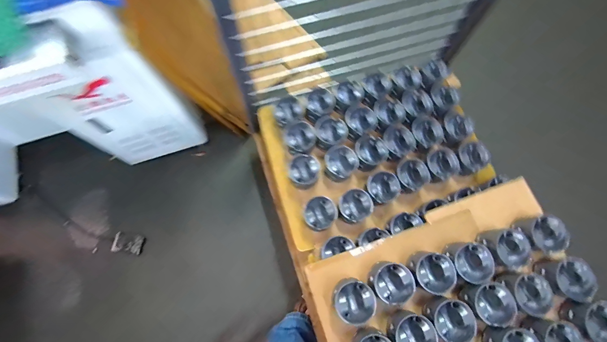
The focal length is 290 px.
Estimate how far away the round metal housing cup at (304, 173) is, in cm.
84.6
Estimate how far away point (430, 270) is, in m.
0.650
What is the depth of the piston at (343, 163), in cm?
84.8
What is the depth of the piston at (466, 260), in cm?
68.2
